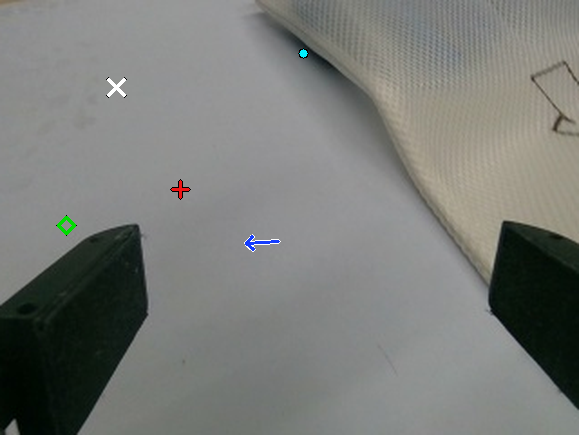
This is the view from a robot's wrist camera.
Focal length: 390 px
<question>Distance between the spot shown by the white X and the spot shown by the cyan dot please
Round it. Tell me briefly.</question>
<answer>It comes to 5 inches.</answer>
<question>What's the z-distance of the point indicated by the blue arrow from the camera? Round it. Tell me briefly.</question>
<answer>Close to 7 inches.</answer>
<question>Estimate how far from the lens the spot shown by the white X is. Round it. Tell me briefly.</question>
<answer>I'd estimate 10 inches.</answer>
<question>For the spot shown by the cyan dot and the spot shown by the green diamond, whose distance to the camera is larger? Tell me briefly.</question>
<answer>The spot shown by the cyan dot is deeper.</answer>
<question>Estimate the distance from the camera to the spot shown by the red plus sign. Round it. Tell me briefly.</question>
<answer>I'd say 8 inches.</answer>
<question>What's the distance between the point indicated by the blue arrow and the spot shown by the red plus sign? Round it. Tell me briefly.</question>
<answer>Just about 2 inches.</answer>
